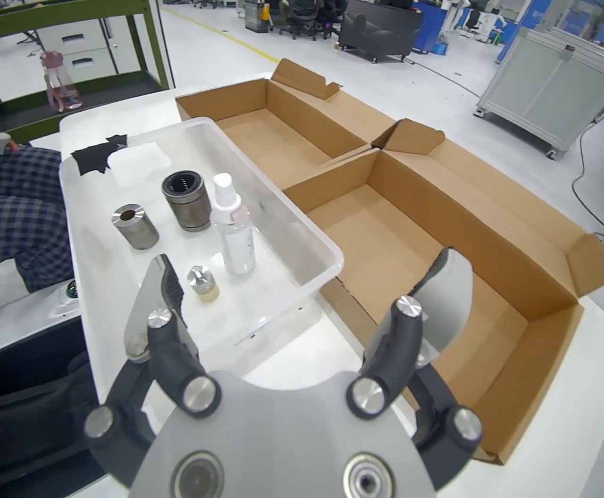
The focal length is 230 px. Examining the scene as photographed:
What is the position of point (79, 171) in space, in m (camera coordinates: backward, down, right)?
(-0.273, -0.085, -0.266)

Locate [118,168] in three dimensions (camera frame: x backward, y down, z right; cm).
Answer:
(-29.9, -9.5, -23.4)

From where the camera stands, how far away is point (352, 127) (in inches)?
15.88

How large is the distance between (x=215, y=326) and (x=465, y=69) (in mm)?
5587

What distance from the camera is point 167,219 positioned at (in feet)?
1.11

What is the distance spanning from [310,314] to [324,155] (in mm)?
318

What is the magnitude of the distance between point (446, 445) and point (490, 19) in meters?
8.73

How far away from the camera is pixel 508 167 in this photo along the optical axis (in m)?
1.74

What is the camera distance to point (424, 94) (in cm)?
255.6

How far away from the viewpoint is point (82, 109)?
789 mm

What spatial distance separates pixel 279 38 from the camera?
3.46 metres

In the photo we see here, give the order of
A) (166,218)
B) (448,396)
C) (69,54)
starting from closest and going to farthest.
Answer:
(448,396)
(166,218)
(69,54)

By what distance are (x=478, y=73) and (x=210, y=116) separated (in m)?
5.40

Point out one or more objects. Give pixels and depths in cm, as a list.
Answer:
- fitting (202, 280): 24.0 cm
- bottle (234, 230): 21.8 cm
- steel cylinder (135, 226): 27.4 cm
- bearing sleeve (185, 201): 27.8 cm

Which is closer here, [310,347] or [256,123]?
[310,347]

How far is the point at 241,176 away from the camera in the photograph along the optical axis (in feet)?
1.00

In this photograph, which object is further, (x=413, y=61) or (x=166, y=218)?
(x=413, y=61)

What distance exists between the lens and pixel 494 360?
0.784ft
